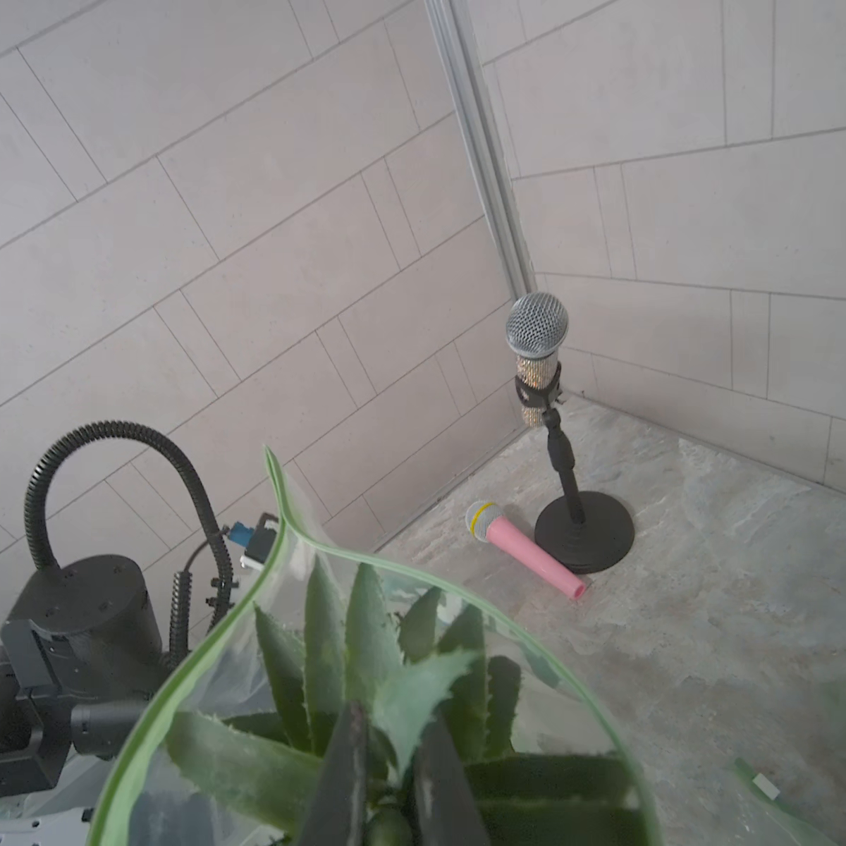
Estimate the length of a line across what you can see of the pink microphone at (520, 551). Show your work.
Actual size: about 16.6 cm
Edges: (470, 507), (573, 598)
Apparent size = sqrt((573 - 470)^2 + (598 - 507)^2) = 137 px
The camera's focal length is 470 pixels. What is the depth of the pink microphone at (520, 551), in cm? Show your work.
Distance = focal length * actual size / apparent size = 470 * 16.6 / 137 = 56.9 cm
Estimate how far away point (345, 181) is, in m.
0.614
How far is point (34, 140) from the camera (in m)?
0.484
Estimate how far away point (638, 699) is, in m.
0.443
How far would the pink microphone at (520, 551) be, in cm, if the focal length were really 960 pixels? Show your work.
Distance = focal length * actual size / apparent size = 960 * 16.6 / 137 = 116.3 cm
